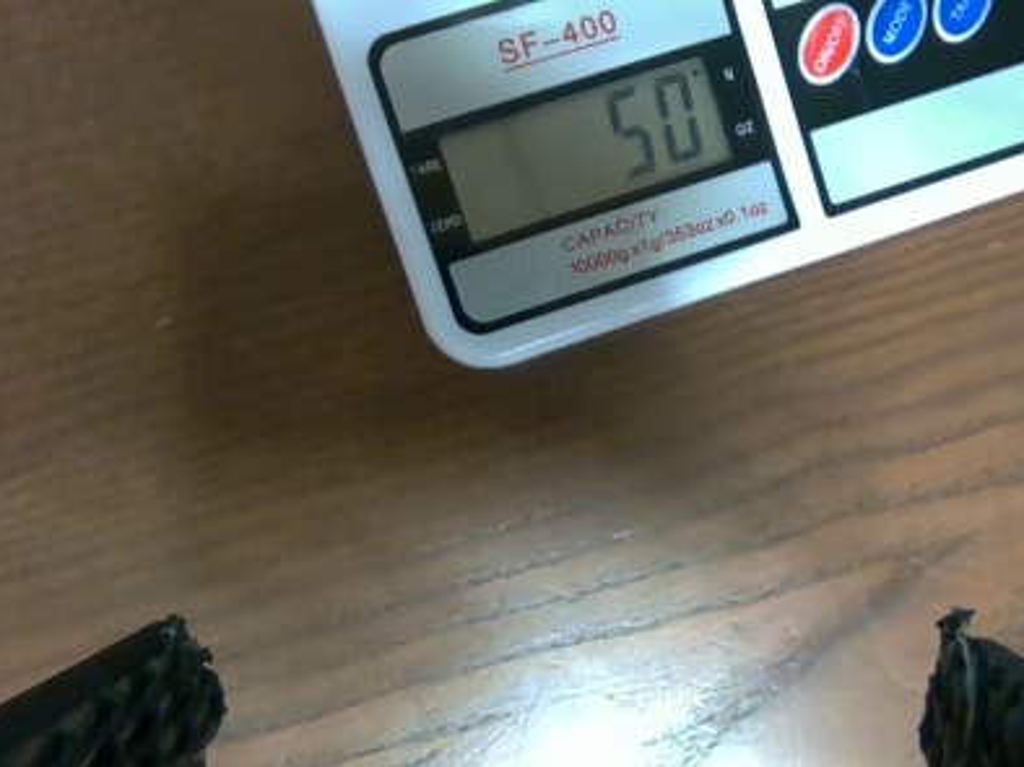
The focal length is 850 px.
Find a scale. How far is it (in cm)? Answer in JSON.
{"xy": [671, 102], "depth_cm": 15.5}
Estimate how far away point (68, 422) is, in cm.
15.8
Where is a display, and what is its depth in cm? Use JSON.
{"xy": [632, 133], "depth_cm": 15.4}
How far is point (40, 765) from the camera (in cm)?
7.4
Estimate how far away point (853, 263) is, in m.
0.177
